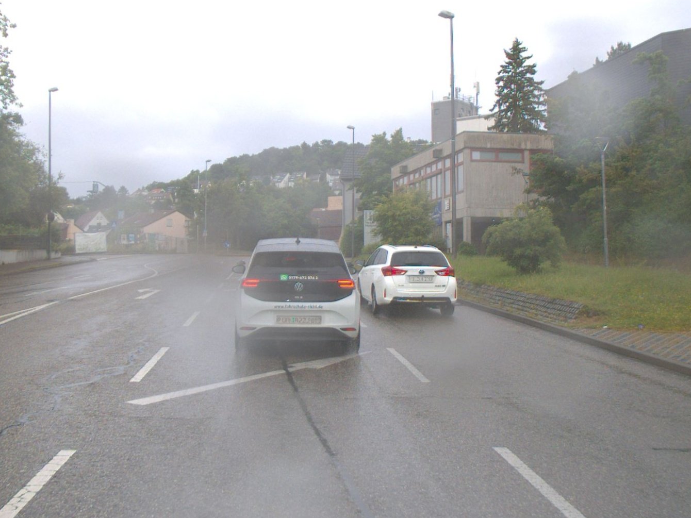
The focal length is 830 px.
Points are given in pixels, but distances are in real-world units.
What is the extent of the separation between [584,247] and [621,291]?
1968 centimetres

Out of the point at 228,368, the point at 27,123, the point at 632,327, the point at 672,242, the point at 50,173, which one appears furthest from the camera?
the point at 50,173

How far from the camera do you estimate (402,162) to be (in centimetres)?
6287

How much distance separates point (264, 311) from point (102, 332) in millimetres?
3981

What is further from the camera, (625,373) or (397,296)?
(397,296)

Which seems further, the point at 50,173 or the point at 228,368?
the point at 50,173

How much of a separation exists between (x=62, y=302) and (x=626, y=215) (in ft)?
74.0

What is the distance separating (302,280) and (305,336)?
0.70m

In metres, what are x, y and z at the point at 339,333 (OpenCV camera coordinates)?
(-0.08, 0.94, 11.02)

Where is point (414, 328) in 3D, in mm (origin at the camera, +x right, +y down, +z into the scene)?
(1389, 1332, 16888)

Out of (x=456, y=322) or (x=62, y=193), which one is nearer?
(x=456, y=322)

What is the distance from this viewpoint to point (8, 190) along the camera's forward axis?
4078 cm

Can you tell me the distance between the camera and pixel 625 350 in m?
12.2

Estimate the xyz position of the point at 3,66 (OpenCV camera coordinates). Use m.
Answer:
(-17.56, -9.42, 41.65)

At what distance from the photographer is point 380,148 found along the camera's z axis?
6905 cm

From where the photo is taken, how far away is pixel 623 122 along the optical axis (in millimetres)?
37180

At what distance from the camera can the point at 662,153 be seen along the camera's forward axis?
33.9 m

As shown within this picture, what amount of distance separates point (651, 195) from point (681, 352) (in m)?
22.7

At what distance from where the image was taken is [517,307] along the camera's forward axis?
1834 centimetres

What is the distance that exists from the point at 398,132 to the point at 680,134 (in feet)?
122

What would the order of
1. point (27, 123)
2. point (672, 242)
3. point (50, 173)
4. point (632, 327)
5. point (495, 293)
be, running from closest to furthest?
point (632, 327), point (495, 293), point (672, 242), point (27, 123), point (50, 173)

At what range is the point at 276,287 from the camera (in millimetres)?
10835

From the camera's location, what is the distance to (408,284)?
16.9 metres
